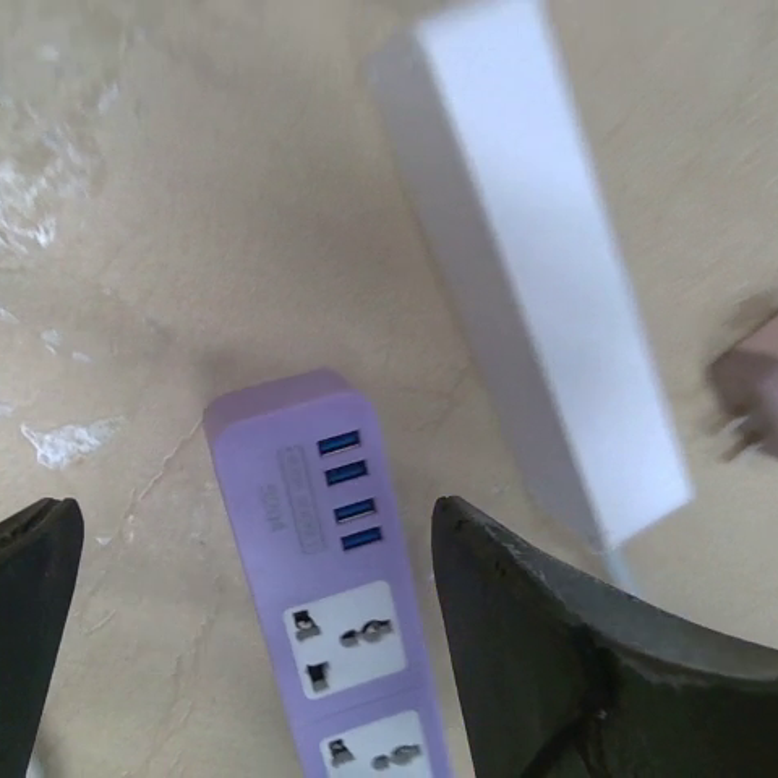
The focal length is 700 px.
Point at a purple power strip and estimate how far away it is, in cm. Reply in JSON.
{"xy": [302, 469], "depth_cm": 20.0}
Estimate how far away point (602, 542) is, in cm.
20.3
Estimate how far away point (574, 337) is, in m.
0.185
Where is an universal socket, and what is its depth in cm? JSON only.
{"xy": [469, 76], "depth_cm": 16.4}
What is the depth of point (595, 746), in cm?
7.1
